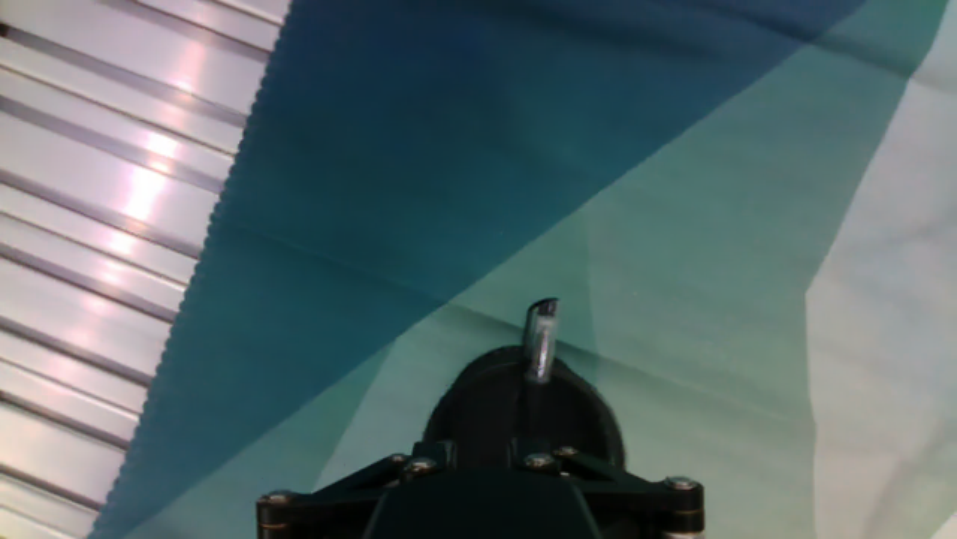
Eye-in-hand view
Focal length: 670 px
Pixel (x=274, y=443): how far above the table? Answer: 0.0 centimeters
